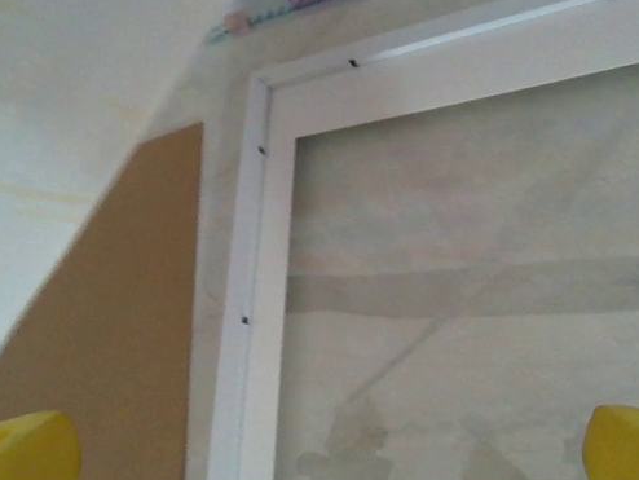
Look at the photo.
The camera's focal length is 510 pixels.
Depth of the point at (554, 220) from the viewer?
I'd estimate 11.7 in.
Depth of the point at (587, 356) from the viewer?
I'd estimate 10.5 in.
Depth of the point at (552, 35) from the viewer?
I'd estimate 13.3 in.
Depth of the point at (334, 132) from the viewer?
I'd estimate 15.4 in.
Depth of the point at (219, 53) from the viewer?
I'd estimate 19.2 in.
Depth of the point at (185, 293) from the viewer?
I'd estimate 15.8 in.
